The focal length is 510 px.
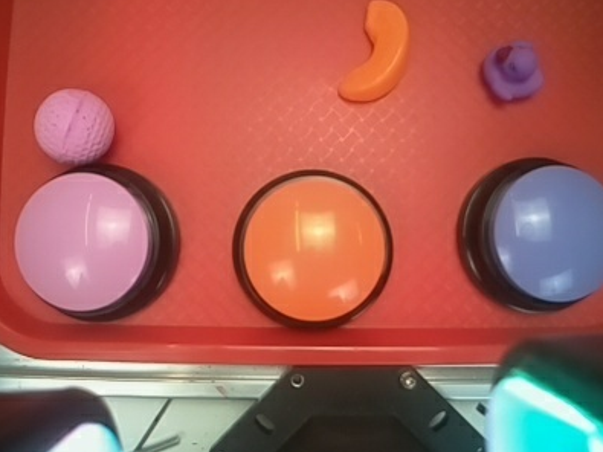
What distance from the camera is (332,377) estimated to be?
261 mm

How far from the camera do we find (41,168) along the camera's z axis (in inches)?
11.40

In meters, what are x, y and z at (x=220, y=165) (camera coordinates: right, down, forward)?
(-0.046, -0.034, 0.289)

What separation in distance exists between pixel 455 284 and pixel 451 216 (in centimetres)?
3.9

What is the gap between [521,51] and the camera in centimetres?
26.8

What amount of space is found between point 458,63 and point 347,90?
0.069 metres

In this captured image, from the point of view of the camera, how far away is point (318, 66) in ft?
0.961

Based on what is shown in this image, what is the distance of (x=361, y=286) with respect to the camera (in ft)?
0.824

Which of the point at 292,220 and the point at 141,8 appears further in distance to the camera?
the point at 141,8

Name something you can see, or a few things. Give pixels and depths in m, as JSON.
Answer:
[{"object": "pink button", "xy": [86, 242], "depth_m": 0.250}, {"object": "small purple duck", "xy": [513, 72], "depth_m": 0.272}, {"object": "pink ball", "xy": [75, 124], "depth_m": 0.253}, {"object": "orange button", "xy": [310, 248], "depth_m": 0.249}, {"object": "blue-purple button", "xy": [550, 235], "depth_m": 0.253}]

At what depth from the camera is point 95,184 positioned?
0.256 m

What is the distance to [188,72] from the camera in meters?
0.293

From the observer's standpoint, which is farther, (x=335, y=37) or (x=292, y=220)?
(x=335, y=37)

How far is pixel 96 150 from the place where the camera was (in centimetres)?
26.4

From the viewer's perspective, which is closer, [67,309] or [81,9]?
[67,309]

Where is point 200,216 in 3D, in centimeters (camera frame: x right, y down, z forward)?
(-5.7, -0.6, 28.7)

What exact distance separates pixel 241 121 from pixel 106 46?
0.092m
